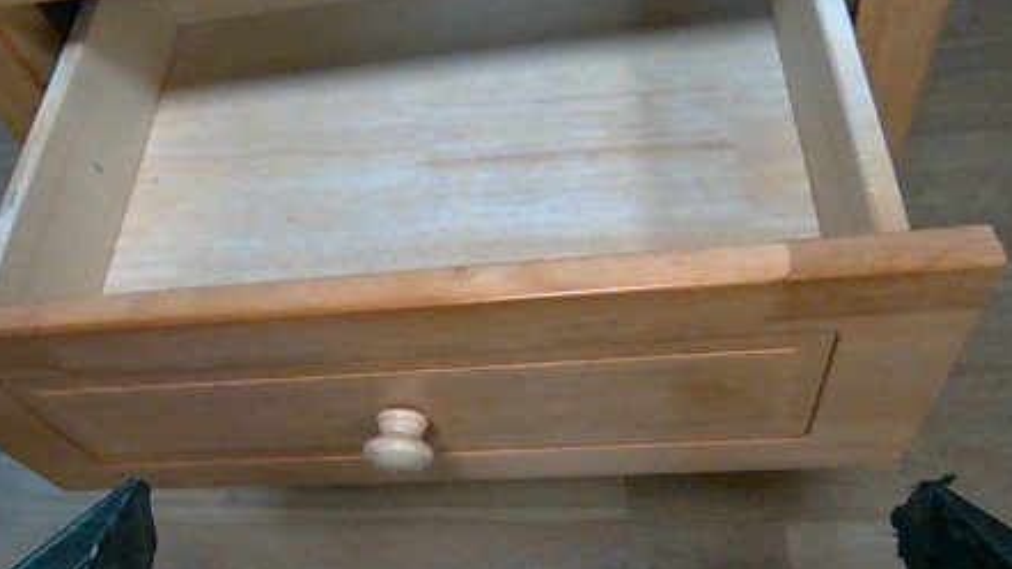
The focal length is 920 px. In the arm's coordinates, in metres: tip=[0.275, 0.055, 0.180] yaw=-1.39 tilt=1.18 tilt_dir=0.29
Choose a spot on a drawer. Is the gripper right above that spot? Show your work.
Drawer: at (457, 184)
Where the gripper would land: below the image
Gap right in the image ≈ -0.052 m
Gap up in the image ≈ 0.261 m
Image right, in the arm's axes = (cos(yaw), sin(yaw)) = (cos(-1.39), sin(-1.39)) = (0.180, -0.984)
Image up, in the arm's axes = (-sin(yaw), cos(yaw)) = (0.984, 0.180)
Move = gap right · image right + gap up · image up = -0.052 · (0.180, -0.984) + 0.261 · (0.984, 0.180) = (0.247, 0.098) m
New position = tip + move = (0.275, 0.055) + (0.247, 0.098) = (0.522, 0.153) m
Length of the move = √(0.247² + 0.098²) = 0.266 m
Lined up (within 0.02 m)? 0.266 ≥ 0.02, so no
